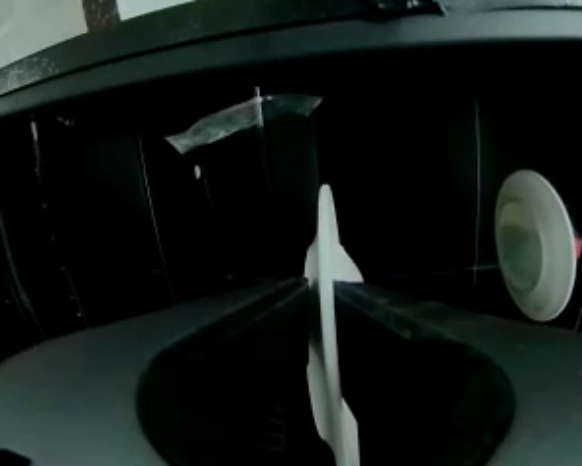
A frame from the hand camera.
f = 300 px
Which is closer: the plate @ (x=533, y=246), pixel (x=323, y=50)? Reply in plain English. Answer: It looks like pixel (x=323, y=50) is nearer.
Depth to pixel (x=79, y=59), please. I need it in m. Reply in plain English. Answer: Maybe 0.120 metres.
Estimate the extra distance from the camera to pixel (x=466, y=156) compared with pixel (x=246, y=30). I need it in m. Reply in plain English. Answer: By about 0.233 metres.
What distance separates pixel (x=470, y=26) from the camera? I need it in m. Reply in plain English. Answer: It's about 0.084 metres away.
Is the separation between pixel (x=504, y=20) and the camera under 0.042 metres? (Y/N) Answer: N
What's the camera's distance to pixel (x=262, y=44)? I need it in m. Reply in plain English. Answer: Looks like 0.103 metres.
